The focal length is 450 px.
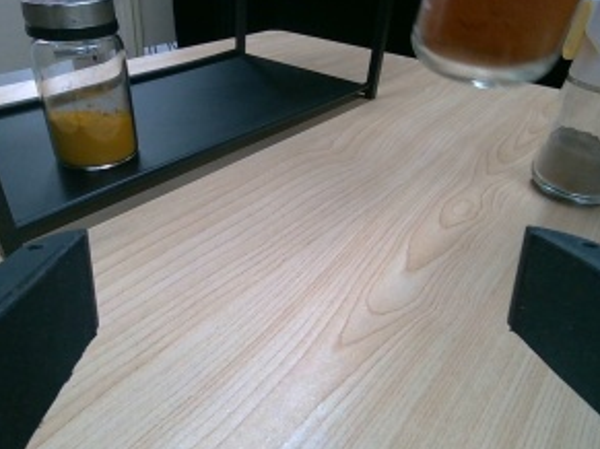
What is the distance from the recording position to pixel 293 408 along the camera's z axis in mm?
181

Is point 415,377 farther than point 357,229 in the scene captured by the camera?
No

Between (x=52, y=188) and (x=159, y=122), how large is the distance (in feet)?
0.442

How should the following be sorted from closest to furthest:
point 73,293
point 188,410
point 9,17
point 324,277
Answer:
point 73,293
point 188,410
point 324,277
point 9,17

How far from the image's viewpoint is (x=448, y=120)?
0.494m

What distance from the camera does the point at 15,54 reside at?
136.0 centimetres

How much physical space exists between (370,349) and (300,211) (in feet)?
0.399

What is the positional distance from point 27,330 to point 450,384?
0.588 feet

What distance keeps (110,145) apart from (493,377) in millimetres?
273

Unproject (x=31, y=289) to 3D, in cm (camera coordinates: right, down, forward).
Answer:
(-4.4, 1.1, 6.9)

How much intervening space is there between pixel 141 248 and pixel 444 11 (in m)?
0.196

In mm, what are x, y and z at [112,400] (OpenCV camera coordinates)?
(-75, 71, 173)

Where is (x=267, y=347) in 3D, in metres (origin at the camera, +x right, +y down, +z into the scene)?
(-0.016, 0.056, 0.206)

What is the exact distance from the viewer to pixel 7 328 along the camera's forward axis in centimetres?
6.4

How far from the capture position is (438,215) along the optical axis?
32.2cm

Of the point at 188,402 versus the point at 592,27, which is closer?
the point at 188,402

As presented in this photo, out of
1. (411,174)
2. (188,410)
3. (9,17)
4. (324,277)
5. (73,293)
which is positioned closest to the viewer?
(73,293)

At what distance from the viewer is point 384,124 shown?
468 mm

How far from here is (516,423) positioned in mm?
189

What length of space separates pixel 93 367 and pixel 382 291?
0.487 ft

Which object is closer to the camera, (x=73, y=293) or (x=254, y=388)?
(x=73, y=293)

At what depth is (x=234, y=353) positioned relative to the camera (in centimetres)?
20.1

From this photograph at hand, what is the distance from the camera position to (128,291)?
228mm
